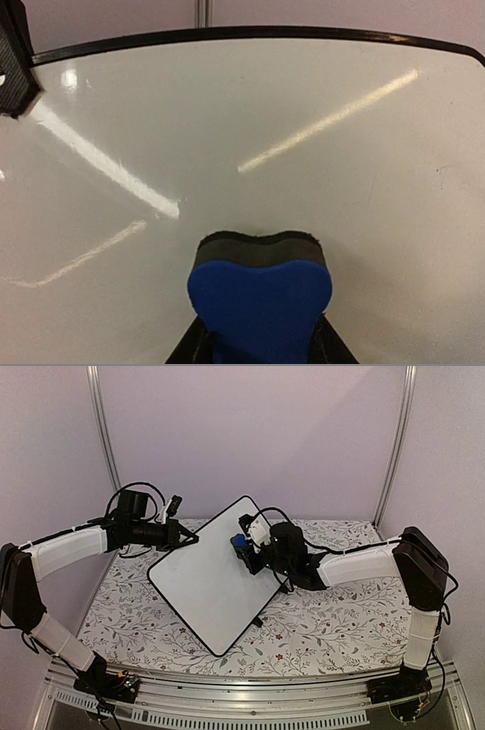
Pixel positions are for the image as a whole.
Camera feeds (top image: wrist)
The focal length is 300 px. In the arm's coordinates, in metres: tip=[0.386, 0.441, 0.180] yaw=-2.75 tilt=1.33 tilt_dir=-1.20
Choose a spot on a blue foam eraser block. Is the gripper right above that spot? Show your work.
Blue foam eraser block: at (259, 301)
Where the gripper would land: (259, 319)
Offset right in the picture ≈ -0.003 m
Offset up in the picture ≈ -0.006 m (as if seen from straight overhead; perspective puts the point's pixel above the landing spot)
Picture right, in the arm's axes = (cos(yaw), sin(yaw)) = (cos(-2.75), sin(-2.75)) = (-0.924, -0.382)
Picture up, in the arm's axes = (-sin(yaw), cos(yaw)) = (0.382, -0.924)
Move = offset right × picture right + offset up × picture up = -0.003 × (-0.924, -0.382) + (-0.006) × (0.382, -0.924) = (0.000, 0.007) m
Goal = tip + move = (0.386, 0.441) + (0.000, 0.007) = (0.386, 0.448) m
Length of the move = √(0.000² + 0.007²) = 0.007 m
Lined up (within 0.02 m)? 0.007 < 0.02, so yes
